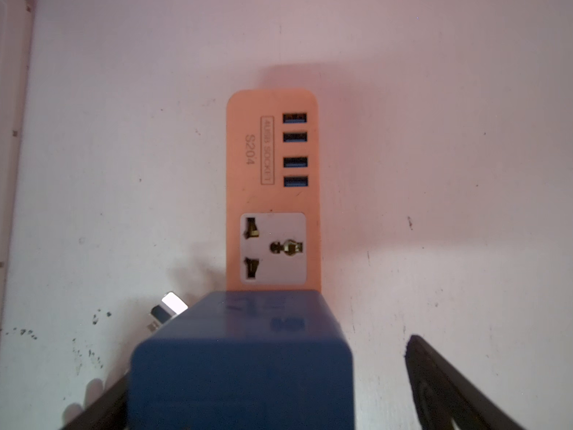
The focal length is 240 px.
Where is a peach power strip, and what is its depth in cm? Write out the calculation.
Location: (272, 163)
Edge pixels: (226, 190), (318, 190)
Apparent size = 318 − 226 = 92 px
True size ≈ 4.4 cm
Distance from the camera = focal length × true size / apparent size = 240 × 4.4 / 92 = 11.5 cm
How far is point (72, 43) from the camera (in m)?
0.166
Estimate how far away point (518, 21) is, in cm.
16.2
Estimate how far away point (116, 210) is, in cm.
15.8
